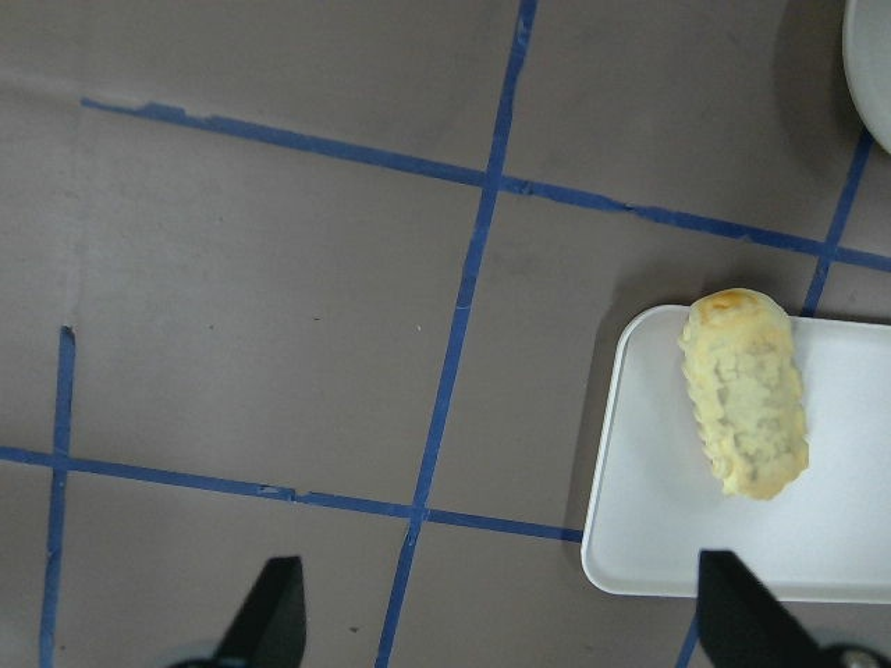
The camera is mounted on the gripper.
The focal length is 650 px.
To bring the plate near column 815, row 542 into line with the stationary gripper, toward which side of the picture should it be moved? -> left
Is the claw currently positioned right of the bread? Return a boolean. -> false
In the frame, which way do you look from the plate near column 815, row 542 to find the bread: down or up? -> up
